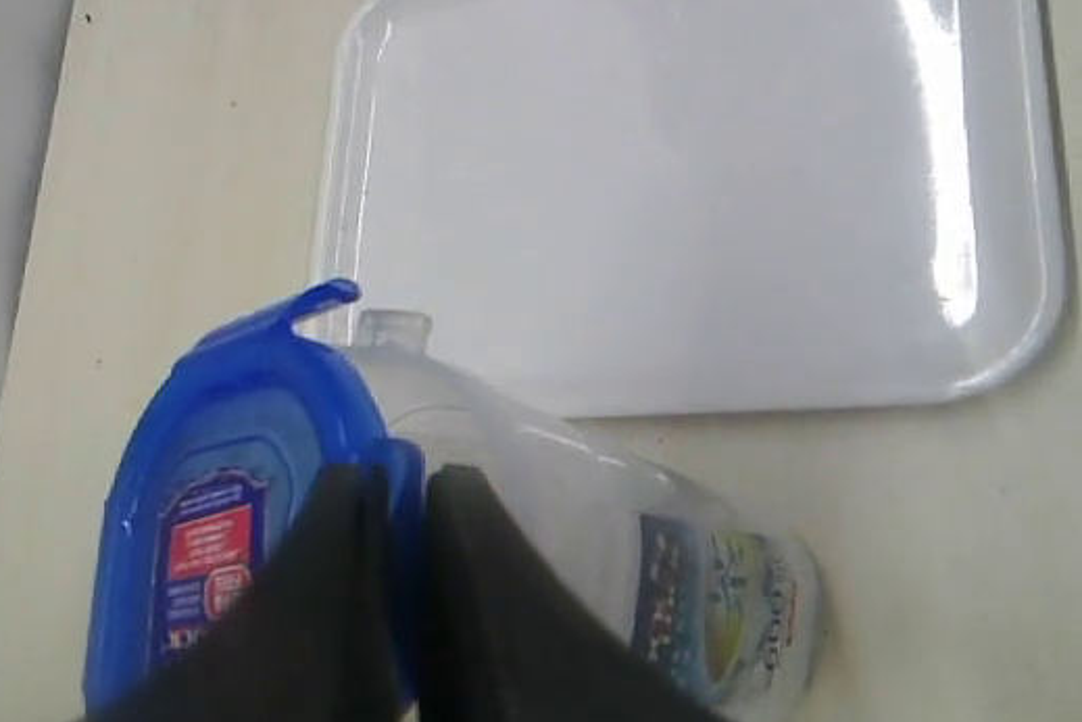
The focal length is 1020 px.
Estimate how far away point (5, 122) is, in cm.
59.7
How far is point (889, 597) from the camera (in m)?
0.270
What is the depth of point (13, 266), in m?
0.591
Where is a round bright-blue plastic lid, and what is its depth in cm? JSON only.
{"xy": [213, 487], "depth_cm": 15.0}
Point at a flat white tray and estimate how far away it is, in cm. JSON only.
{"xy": [693, 134], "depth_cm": 33.8}
